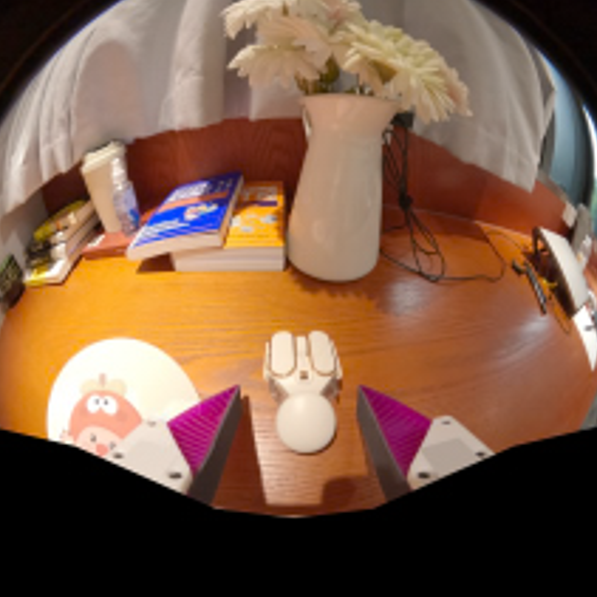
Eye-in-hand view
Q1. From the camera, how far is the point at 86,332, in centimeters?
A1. Roughly 22.9cm.

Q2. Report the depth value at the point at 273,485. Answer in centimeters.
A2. Roughly 15.1cm.

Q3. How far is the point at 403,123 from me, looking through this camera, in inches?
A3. Roughly 9.2in.

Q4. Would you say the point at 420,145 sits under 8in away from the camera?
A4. No.

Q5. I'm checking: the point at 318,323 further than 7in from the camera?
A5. Yes.

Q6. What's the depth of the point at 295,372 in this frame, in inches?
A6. Roughly 7.5in.

